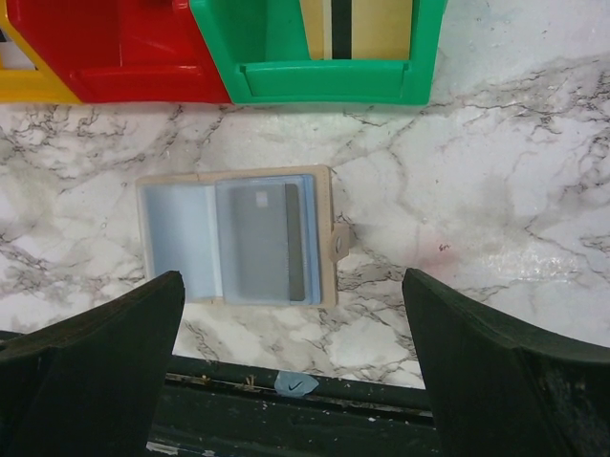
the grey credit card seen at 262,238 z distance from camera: 27.5 cm.
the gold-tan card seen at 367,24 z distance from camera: 23.0 cm.
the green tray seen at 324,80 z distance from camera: 21.1 cm.
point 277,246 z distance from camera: 27.2 cm.
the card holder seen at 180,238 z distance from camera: 29.1 cm.
